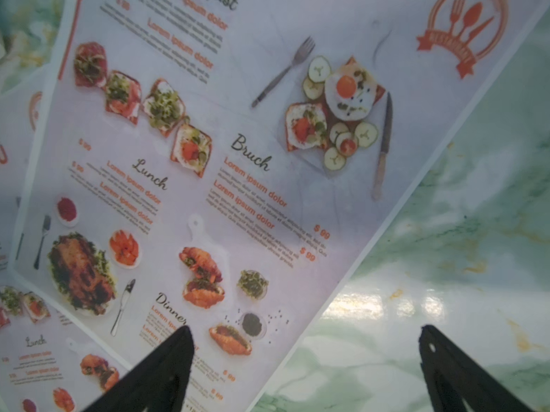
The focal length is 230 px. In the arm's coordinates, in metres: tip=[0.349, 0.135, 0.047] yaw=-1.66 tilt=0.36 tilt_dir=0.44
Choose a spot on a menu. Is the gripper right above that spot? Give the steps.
Menu: at (218, 184)
Where the gripper would land: (313, 292)
Offset right in the image: about -0.054 m
Offset up in the image: about 0.055 m
Image right, in the arm's axes = (cos(yaw), sin(yaw)) = (cos(-1.66), sin(-1.66)) = (-0.089, -0.996)
Image up, in the arm's axes = (-sin(yaw), cos(yaw)) = (0.996, -0.089)
Move = offset right * image right + offset up * image up = -0.054 * (-0.089, -0.996) + 0.055 * (0.996, -0.089) = (0.060, 0.049) m
Target = tip + move = (0.349, 0.135) + (0.060, 0.049) = (0.409, 0.184) m
Distance to move = sqrt(0.060^2 + 0.049^2) = 0.077 m
Lined up (within 0.02 m)? 0.077 >= 0.02, so no
